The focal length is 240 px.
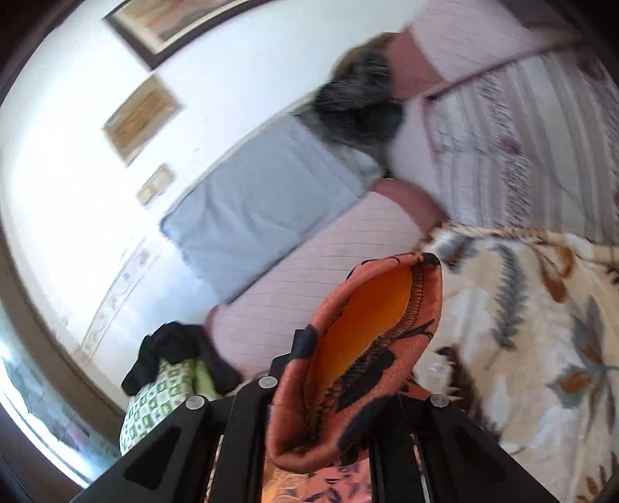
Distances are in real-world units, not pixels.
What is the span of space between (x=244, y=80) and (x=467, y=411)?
3.590ft

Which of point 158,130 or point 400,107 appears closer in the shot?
point 400,107

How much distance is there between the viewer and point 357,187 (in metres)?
0.66

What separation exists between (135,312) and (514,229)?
50.05 inches

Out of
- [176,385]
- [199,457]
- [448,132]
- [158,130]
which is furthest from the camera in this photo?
[158,130]

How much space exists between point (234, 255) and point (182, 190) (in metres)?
0.35

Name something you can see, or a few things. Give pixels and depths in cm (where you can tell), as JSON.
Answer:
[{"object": "white wall", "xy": [69, 186]}, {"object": "grey-blue cushion", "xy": [263, 217], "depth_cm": 65.7}]

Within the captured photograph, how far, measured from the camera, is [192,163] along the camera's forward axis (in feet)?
2.32

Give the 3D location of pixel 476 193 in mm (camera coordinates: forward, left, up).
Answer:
(416, -360, 177)

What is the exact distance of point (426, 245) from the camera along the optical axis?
0.54 metres

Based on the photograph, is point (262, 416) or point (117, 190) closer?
point (262, 416)

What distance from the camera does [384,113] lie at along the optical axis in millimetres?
582

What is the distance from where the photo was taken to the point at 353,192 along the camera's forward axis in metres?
0.65

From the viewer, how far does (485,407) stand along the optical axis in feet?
0.66

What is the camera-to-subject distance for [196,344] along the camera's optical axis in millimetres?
618

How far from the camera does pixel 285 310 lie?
577 millimetres

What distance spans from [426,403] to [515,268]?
40.8 cm

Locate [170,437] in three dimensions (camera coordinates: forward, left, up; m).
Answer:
(0.049, 0.043, -0.050)
